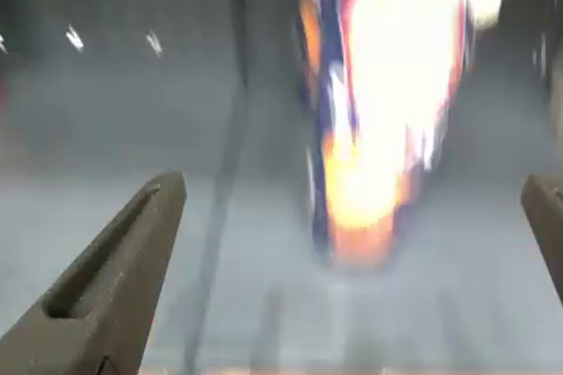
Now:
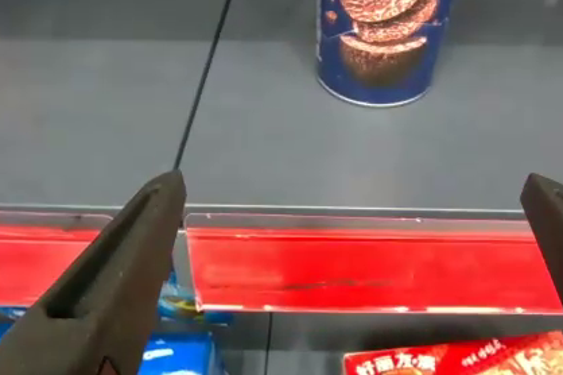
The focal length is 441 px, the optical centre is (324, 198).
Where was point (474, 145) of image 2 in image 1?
[436, 310]
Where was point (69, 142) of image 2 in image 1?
hidden
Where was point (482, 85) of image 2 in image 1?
[446, 248]
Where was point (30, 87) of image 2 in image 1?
[76, 236]
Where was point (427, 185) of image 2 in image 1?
[397, 350]
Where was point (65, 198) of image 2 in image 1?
hidden
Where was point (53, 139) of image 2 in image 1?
hidden
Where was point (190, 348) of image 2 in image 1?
out of view
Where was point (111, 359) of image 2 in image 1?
on the gripper
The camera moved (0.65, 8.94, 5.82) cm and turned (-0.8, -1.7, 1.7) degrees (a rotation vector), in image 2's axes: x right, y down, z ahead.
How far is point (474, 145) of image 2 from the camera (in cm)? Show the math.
Same point in image 1: (436, 310)
Lens distortion: small
With the camera's turn undone = (436, 310) rotated by (0.8, 1.7, -1.7) degrees = (453, 301)
Parallax in y = 301 − 145 = 156 px
Pixels from centre = 301 − 198 = 103 px
Depth = (focal length × move down − pixels from centre × move ahead) ÷ parallax = (441 × 8.94 − 103 × 5.82) ÷ 156 = (3942.54 − 599.46) ÷ 156 = 3343.08 ÷ 156 = 21.4 cm
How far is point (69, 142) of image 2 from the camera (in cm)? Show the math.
Same point in image 1: hidden, so can't triangulate
Estimated depth ≈ 21.8 cm
